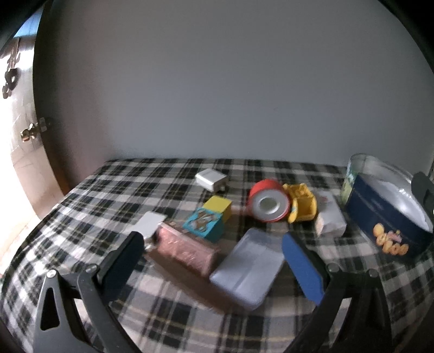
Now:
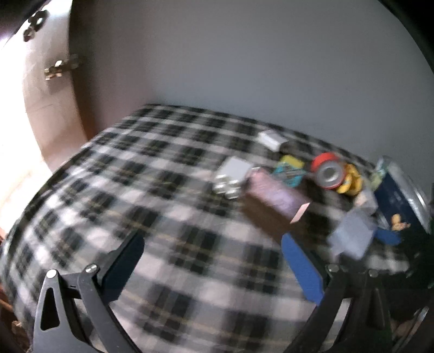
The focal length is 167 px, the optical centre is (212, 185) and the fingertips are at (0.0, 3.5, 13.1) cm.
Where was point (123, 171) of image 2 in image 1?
[76, 231]
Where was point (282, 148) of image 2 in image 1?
[219, 186]
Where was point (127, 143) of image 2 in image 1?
[83, 204]
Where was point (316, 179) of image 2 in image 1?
[255, 213]
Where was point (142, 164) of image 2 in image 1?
[89, 224]
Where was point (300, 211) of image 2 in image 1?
[207, 262]
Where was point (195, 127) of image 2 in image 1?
[140, 181]
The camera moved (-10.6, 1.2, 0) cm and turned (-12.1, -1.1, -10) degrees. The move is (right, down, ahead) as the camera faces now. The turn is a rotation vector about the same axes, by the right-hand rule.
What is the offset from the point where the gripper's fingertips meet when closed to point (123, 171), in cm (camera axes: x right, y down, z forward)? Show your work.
In image 1: (76, 231)
Lens distortion: too large to triangulate
Depth ≈ 21.9 cm
Right of the camera ≈ -13.1 cm
Down from the camera ≈ -2.1 cm
Offset = (right, down, depth) − fingertips = (-13.1, -2.1, 21.9) − (0.0, 3.5, 13.1) = (-13.1, -5.6, 8.8) cm
Between the fingers? no
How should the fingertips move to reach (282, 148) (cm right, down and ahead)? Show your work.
In image 1: (219, 186)
Lens distortion: too large to triangulate
Depth ≈ 28.5 cm
Right of the camera ≈ 13.1 cm
Down from the camera ≈ -7.0 cm
Offset = (right, down, depth) − fingertips = (13.1, -7.0, 28.5) − (0.0, 3.5, 13.1) = (13.1, -10.5, 15.4) cm
Between the fingers? no
